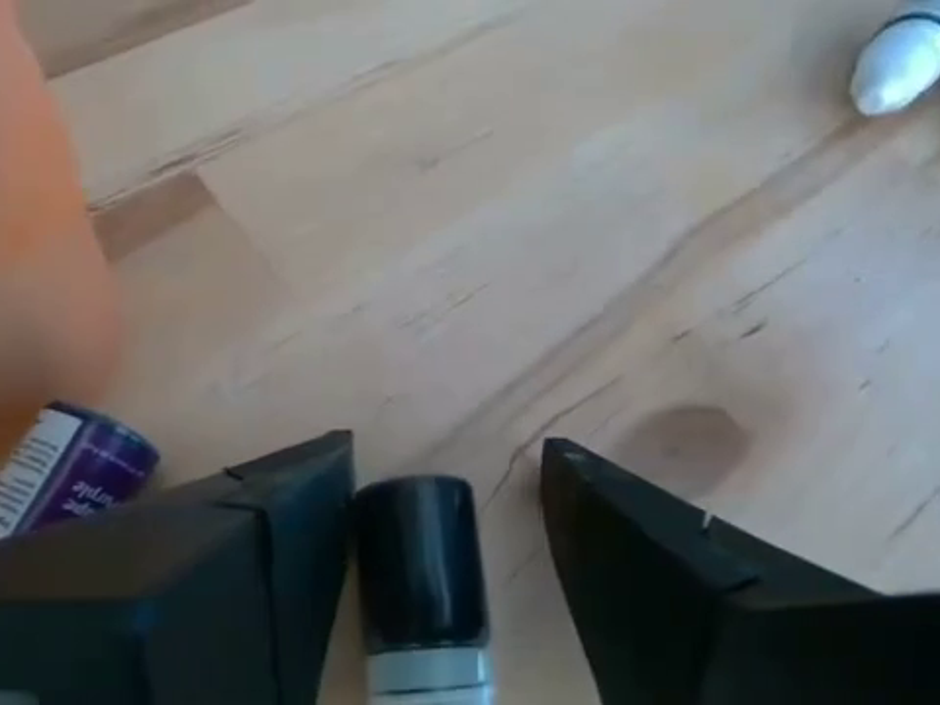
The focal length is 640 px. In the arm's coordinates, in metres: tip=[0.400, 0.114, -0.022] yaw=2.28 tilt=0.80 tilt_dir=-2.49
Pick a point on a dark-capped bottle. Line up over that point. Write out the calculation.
Dark-capped bottle: pixel (416, 586)
Where the gripper would land: (458, 460)
Offset right in the image ≈ -0.009 m
Offset up in the image ≈ -0.023 m
Image right, in the arm's axes = (cos(yaw), sin(yaw)) = (cos(2.28), sin(2.28)) = (-0.651, 0.759)
Image up, in the arm's axes = (-sin(yaw), cos(yaw)) = (-0.759, -0.651)
Move = offset right · image right + offset up · image up = -0.009 · (-0.651, 0.759) + (-0.023) · (-0.759, -0.651) = (0.023, 0.008) m
New position = tip + move = (0.400, 0.114) + (0.023, 0.008) = (0.423, 0.122) m
Length of the move = √(0.023² + 0.008²) = 0.024 m
Already lined up (within 0.02 m)? 0.024 ≥ 0.02, so no
